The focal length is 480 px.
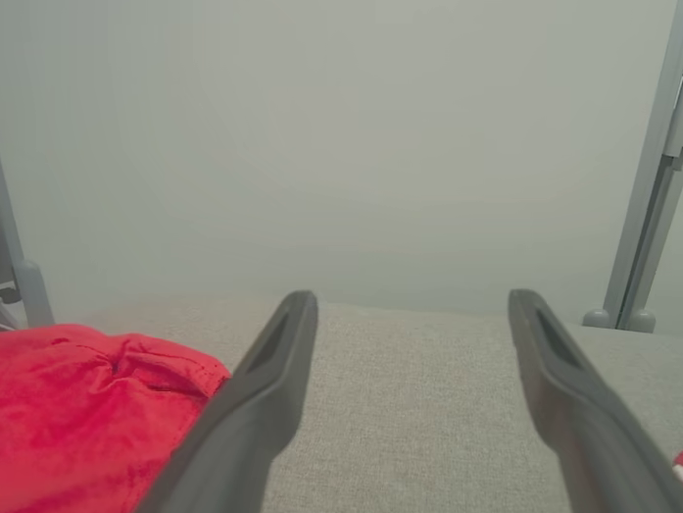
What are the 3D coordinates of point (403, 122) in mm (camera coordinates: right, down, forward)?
(85, -182, 656)

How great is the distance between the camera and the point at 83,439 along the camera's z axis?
0.834 feet

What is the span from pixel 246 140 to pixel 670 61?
0.58 metres

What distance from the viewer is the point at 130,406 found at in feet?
0.85

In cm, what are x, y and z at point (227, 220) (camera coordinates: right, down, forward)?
(-16.6, -5.3, 75.8)

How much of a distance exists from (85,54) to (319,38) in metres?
0.32

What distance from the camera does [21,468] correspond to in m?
0.24

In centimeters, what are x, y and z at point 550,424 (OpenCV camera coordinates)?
(3.5, 2.8, 7.5)

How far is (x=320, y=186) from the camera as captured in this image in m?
0.71

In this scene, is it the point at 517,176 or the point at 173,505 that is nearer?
the point at 173,505

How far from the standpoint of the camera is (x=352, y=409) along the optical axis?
306 mm

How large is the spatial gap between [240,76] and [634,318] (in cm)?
68.3

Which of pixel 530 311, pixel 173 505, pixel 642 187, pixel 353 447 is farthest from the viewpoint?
pixel 642 187

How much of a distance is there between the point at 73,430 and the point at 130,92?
56.8 cm

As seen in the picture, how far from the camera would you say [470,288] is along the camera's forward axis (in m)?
0.72

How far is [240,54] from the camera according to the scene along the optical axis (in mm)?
668

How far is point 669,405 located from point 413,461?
18.9cm

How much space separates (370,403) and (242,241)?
50.0 cm

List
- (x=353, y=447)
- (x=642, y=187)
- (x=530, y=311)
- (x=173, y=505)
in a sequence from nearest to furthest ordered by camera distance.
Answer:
(x=173, y=505) < (x=530, y=311) < (x=353, y=447) < (x=642, y=187)

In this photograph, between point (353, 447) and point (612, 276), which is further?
point (612, 276)

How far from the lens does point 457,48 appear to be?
24.03 inches

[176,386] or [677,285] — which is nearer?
[176,386]

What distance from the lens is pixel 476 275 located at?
2.336ft
